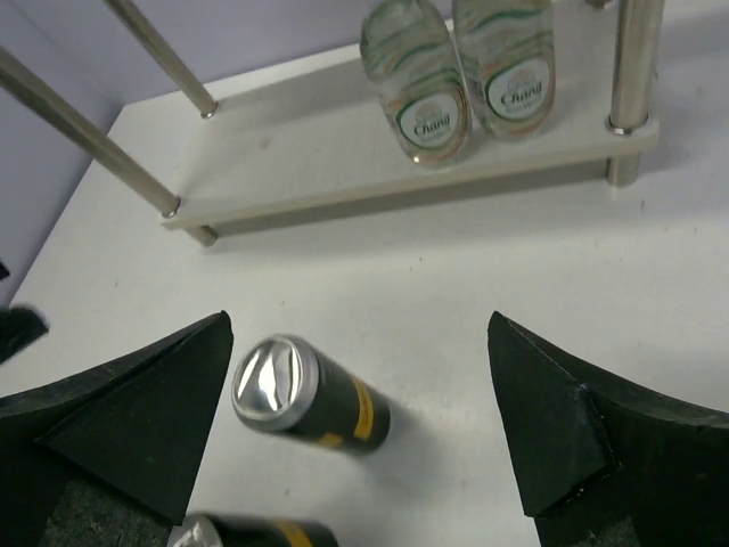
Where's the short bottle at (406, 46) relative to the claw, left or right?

Right

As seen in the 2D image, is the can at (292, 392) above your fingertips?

No

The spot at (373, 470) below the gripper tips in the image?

Yes

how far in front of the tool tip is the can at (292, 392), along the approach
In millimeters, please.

23 mm

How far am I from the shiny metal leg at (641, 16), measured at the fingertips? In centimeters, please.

26.1 cm

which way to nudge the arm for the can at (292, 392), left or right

Left

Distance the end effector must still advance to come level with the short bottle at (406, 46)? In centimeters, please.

22.1 cm

